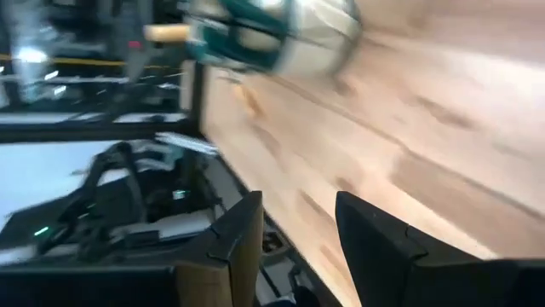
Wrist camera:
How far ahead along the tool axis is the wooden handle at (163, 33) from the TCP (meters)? That'd be 0.261 meters.
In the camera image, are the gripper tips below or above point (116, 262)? In the camera image, the gripper tips are above point (116, 262).
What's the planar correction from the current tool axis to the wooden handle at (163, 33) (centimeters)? It's 14.8 centimeters left and 7.5 centimeters up.
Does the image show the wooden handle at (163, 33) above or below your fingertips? In the image, the wooden handle at (163, 33) is above the fingertips.
